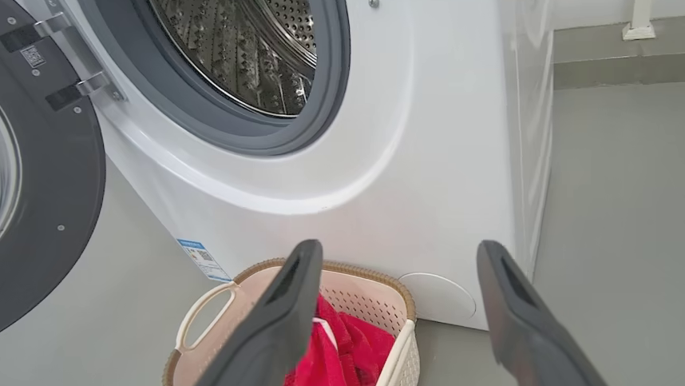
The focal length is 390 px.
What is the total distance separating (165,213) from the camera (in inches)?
27.71

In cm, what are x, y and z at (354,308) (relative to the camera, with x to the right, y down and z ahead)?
(1.8, 17.3, 57.7)

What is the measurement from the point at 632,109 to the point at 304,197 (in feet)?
2.815

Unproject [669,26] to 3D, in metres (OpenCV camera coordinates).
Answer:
(0.902, -0.465, 0.999)

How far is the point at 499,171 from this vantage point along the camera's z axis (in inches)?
13.82

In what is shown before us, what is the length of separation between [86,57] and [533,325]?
2.038ft

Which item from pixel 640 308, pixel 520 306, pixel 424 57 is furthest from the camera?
pixel 640 308

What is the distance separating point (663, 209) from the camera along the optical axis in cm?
61.9

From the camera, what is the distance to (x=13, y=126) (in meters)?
0.494

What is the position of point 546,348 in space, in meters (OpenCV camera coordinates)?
(0.038, 0.029, 0.067)

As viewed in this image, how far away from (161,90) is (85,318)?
0.656 m

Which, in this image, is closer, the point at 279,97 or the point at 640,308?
the point at 640,308

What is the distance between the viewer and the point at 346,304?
584 millimetres

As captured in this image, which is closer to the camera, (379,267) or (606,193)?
(379,267)

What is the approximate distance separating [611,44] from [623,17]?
0.130m

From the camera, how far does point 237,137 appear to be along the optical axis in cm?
52.4

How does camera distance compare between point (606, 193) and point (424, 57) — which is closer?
point (424, 57)

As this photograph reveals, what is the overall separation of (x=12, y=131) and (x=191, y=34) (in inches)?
12.80

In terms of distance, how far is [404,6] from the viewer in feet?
1.038

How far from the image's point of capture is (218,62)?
0.753 m

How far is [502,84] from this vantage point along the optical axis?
30.5cm

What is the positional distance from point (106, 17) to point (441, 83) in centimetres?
41.5

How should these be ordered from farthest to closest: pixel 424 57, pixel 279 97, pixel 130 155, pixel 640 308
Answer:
pixel 279 97 → pixel 130 155 → pixel 640 308 → pixel 424 57
